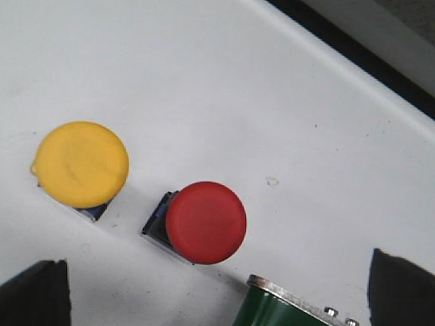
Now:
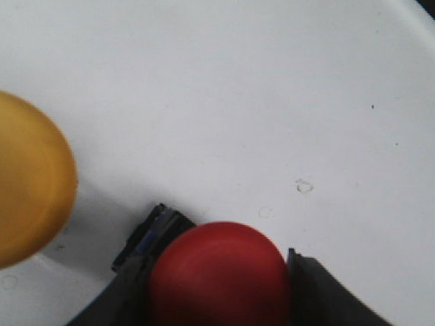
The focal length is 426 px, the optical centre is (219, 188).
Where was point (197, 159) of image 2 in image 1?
[197, 167]
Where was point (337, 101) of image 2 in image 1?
[290, 123]
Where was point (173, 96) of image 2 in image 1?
[178, 129]
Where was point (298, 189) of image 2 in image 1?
[268, 183]
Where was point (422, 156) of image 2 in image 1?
[357, 156]
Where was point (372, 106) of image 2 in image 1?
[317, 125]
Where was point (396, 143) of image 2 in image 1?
[336, 149]
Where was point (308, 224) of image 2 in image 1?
[277, 207]
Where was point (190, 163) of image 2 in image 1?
[192, 169]
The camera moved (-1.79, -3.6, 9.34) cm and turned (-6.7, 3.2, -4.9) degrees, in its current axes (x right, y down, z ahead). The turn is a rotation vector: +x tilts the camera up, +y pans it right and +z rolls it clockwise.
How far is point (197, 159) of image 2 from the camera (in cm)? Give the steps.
In image 1: (197, 167)
Lens distortion: small
Corrected for the turn = (197, 167) rotated by (6.7, -3.2, 4.9) degrees = (177, 114)
Parallax in y = 114 - 159 = -45 px
Pixels from centre = 114 - 188 = -74 px
Depth = (focal length × move down - pixels from centre × move ahead) / parallax = (426 × (-3.6) - (-74) × 9.34) / (-45) = (-1533.6 - (-691.16)) / (-45) = -842.44 / (-45) = 18.7 cm
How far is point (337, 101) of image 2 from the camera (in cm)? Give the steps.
In image 1: (290, 123)
Lens distortion: small
Corrected for the turn = (290, 123) rotated by (6.7, -3.2, 4.9) degrees = (275, 77)
Parallax in x = 275 - 337 = -62 px
Pixels from centre = 275 - 219 = 56 px
Depth = (focal length × move right - pixels from centre × move ahead) / parallax = (426 × (-1.79) - 56 × 9.34) / (-62) = (-762.54 - 523.04) / (-62) = -1285.58 / (-62) = 20.7 cm
